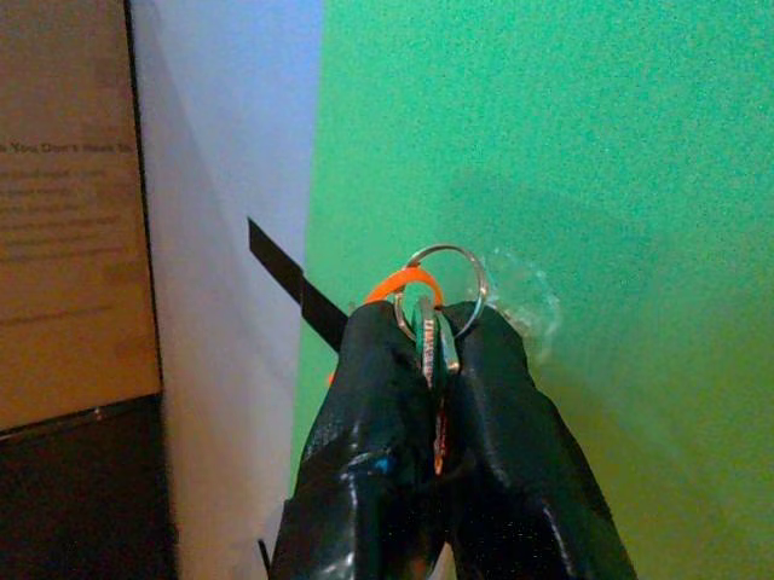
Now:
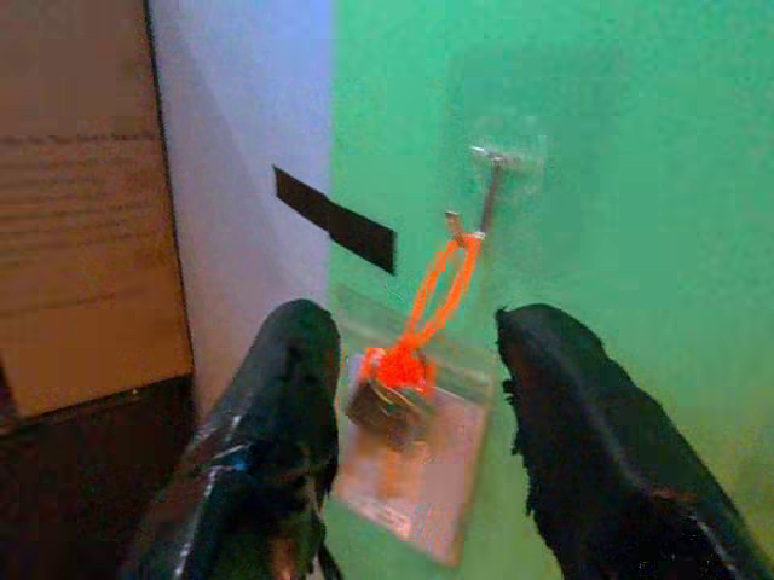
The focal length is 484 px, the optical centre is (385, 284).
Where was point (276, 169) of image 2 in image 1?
[251, 222]
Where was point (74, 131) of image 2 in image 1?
[43, 139]
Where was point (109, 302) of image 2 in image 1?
[74, 319]
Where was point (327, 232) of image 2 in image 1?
[299, 306]
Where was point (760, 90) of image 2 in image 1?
out of view
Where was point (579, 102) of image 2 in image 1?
[594, 276]
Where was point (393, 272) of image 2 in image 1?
hidden
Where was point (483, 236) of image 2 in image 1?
hidden
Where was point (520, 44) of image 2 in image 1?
[527, 186]
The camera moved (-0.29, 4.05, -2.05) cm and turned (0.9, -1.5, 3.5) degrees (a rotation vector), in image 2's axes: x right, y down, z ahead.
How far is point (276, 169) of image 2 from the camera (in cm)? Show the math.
Same point in image 1: (251, 222)
Lens distortion: small
Corrected for the turn = (251, 222) rotated by (-0.9, 1.5, -3.5) degrees = (261, 238)
Disparity in y = 238 − 169 = 69 px
Pixels from centre = 238 − 284 = -46 px
Depth = (focal length × move down − pixels from centre × move ahead) / disparity = (484 × 4.05 − (-46) × (-2.05)) / 69 = (1960.2 − 94.3) / 69 = 1865.9 / 69 = 27.0 cm
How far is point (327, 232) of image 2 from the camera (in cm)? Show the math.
Same point in image 1: (299, 306)
Lens distortion: small
Corrected for the turn = (299, 306) rotated by (-0.9, 1.5, -3.5) degrees = (314, 318)
Disparity in y = 318 − 232 = 86 px
Pixels from centre = 318 − 284 = 34 px
Depth = (focal length × move down − pixels from centre × move ahead) / disparity = (484 × 4.05 − 34 × (-2.05)) / 86 = (1960.2 − (-69.7)) / 86 = 2029.9 / 86 = 23.6 cm
